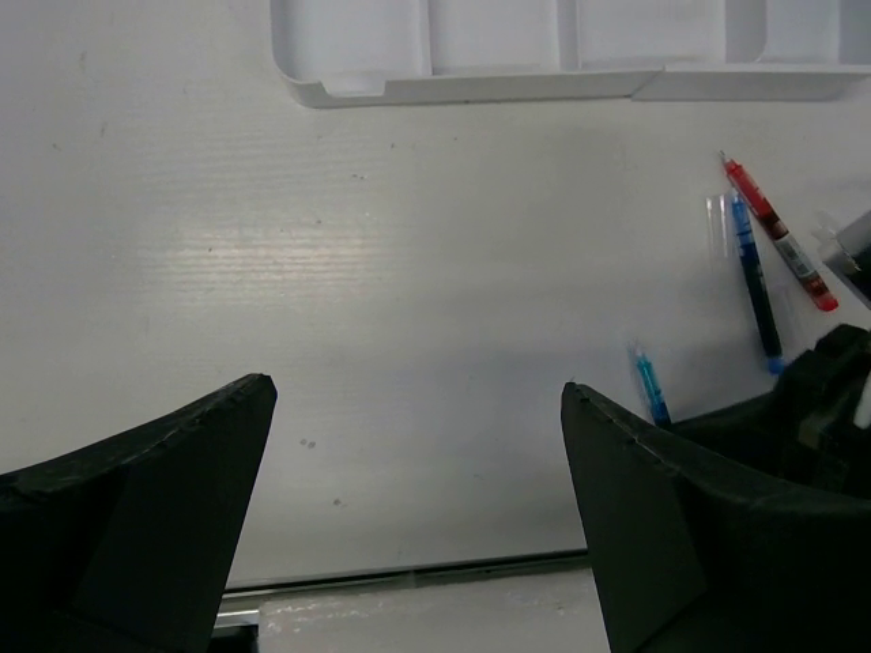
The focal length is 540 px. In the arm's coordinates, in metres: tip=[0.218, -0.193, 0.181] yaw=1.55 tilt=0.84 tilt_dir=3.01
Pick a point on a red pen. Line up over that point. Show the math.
Red pen: at (787, 245)
Spot straight below the gripper: (392, 344)
Offset right in the image ≈ 0.243 m
Offset up in the image ≈ 0.062 m
Image right, in the arm's axes = (cos(yaw), sin(yaw)) = (cos(1.55), sin(1.55)) = (0.021, 1.000)
Image up, in the arm's axes = (-sin(yaw), cos(yaw)) = (-1.000, 0.021)
Move = offset right × image right + offset up × image up = 0.243 × (0.021, 1.000) + 0.062 × (-1.000, 0.021) = (-0.057, 0.244) m
Goal = tip + move = (0.218, -0.193) + (-0.057, 0.244) = (0.161, 0.051) m
Length of the move = √((-0.057)² + 0.244²) = 0.251 m
Already lined up (within 0.02 m)? 0.251 ≥ 0.02, so no
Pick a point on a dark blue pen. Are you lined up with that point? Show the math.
Dark blue pen: at (751, 265)
Spot straight below the gripper: (392, 344)
Offset right in the image ≈ 0.221 m
Offset up in the image ≈ 0.049 m
Image right, in the arm's axes = (cos(yaw), sin(yaw)) = (cos(1.55), sin(1.55)) = (0.021, 1.000)
Image up, in the arm's axes = (-sin(yaw), cos(yaw)) = (-1.000, 0.021)
Move = offset right × image right + offset up × image up = 0.221 × (0.021, 1.000) + 0.049 × (-1.000, 0.021) = (-0.044, 0.222) m
Goal = tip + move = (0.218, -0.193) + (-0.044, 0.222) = (0.174, 0.029) m
Length of the move = √((-0.044)² + 0.222²) = 0.226 m
Lined up (within 0.02 m)? 0.226 ≥ 0.02, so no
